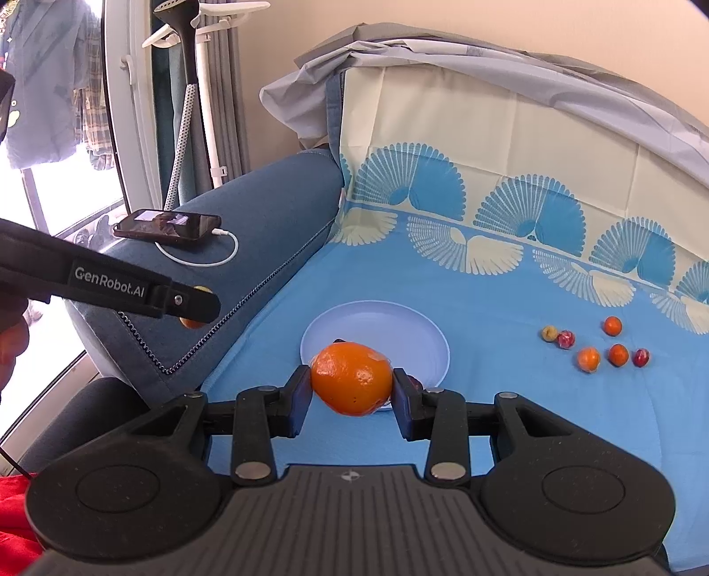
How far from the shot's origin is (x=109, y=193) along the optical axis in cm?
186.5

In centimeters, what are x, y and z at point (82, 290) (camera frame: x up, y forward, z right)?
(0.2, 8.6, -9.3)

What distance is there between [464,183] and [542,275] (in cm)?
26.5

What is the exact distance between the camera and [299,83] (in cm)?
68.3

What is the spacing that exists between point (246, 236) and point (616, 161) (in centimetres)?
78.6

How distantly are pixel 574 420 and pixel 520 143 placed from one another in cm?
56.7

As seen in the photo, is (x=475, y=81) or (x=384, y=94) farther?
(x=384, y=94)

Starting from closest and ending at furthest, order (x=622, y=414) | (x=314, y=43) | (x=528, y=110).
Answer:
(x=622, y=414)
(x=528, y=110)
(x=314, y=43)

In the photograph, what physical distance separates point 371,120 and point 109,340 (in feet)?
2.255

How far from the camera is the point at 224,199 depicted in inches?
20.09

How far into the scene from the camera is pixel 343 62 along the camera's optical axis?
65.8cm

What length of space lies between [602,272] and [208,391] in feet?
2.691

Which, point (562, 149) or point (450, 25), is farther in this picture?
point (450, 25)

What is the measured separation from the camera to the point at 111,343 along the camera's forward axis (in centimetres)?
28.6

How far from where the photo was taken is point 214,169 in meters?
0.847

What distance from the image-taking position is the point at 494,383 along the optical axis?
41.1cm

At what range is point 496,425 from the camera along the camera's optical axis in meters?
0.084

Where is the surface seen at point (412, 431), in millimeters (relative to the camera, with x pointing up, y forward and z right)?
(-41, 95, 18)

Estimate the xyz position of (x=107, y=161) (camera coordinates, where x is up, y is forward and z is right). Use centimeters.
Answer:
(92.8, 167.1, -168.5)

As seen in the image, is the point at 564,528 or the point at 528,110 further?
the point at 528,110

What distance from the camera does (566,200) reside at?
609mm

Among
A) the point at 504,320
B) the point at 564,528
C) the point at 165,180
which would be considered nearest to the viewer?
the point at 564,528

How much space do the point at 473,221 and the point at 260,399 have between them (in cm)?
72.0
